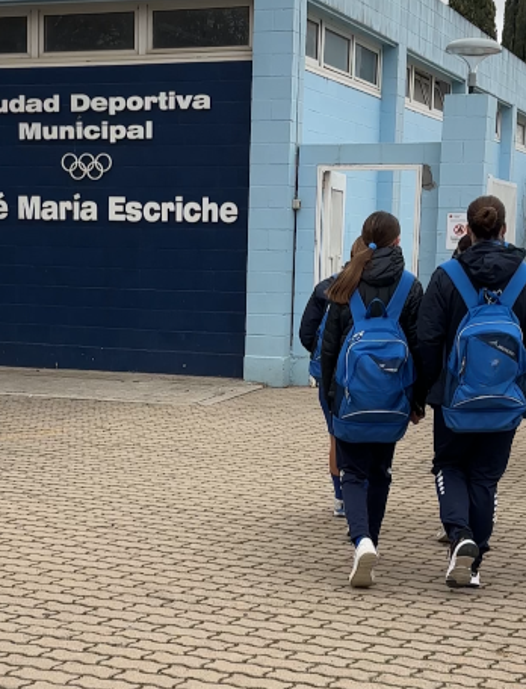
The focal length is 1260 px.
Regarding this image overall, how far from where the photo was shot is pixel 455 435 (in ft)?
19.4

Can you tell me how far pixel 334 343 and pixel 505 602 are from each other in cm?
140

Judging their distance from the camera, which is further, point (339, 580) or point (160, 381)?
point (160, 381)

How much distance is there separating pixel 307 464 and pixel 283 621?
3.79 meters

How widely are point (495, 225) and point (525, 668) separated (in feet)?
6.67

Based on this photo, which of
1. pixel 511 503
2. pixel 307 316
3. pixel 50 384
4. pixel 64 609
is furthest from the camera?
pixel 50 384

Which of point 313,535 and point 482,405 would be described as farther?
point 313,535

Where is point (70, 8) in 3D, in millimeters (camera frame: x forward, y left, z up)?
(13816, 2148, 3753)

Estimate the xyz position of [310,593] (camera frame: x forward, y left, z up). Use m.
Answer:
(5.95, -0.22, -1.14)

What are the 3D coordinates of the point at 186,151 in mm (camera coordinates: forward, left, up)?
(13552, 823, 2082)

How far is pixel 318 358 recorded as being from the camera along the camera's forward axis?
6770mm

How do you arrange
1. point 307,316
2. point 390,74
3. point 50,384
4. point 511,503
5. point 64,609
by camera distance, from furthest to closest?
point 390,74, point 50,384, point 511,503, point 307,316, point 64,609

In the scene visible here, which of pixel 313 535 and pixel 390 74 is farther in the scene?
pixel 390 74

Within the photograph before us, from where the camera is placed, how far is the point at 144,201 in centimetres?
1375

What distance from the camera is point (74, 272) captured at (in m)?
14.1

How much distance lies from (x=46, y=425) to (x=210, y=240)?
3649 mm

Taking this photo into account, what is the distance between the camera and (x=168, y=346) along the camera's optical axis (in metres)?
13.9

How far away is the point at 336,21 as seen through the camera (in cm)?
1476

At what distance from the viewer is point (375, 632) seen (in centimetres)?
539

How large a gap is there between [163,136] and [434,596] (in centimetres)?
857

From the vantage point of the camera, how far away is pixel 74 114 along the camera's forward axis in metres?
13.9

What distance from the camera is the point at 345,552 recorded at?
673 cm

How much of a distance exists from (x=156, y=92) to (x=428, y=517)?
23.9 ft
